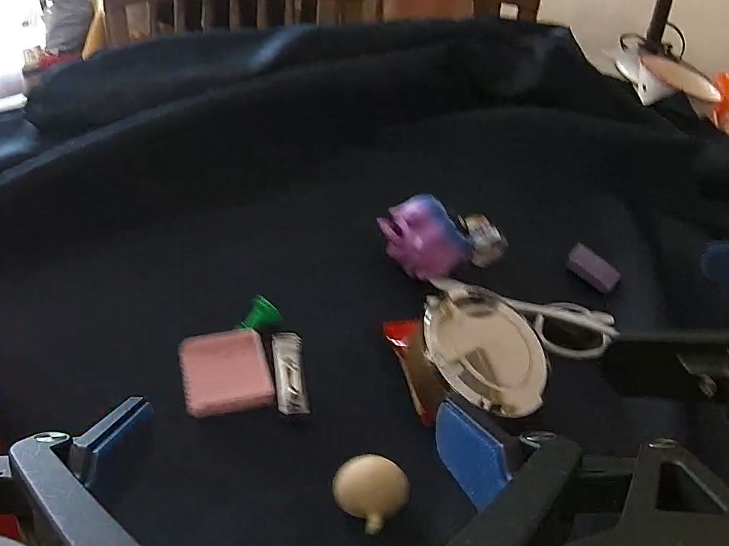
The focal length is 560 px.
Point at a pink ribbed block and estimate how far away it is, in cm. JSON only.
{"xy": [226, 383], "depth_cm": 28.1}
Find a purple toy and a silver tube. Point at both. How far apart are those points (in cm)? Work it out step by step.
Purple toy: pixel (424, 241), depth ≈ 31.9 cm
Silver tube: pixel (290, 383), depth ≈ 28.0 cm
Difference in the image plane ≈ 10.7 cm
Depth difference = 31.9 − 28.0 = 3.9 cm
Distance = √(difference in the image plane² + depth difference²) = √(10.7² + 3.9²) = 11.4 cm
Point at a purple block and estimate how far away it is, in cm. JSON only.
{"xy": [593, 268], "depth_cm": 34.5}
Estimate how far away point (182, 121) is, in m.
0.394
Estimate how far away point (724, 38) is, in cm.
64.9
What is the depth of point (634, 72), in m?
0.647
